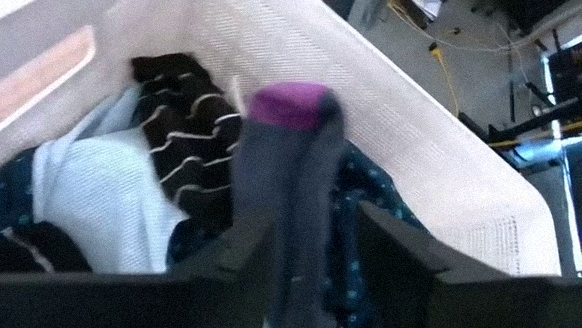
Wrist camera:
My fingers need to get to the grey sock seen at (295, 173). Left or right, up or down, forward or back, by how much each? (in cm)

0.9 centimeters to the left, then 0.0 centimeters up, then 4.0 centimeters forward

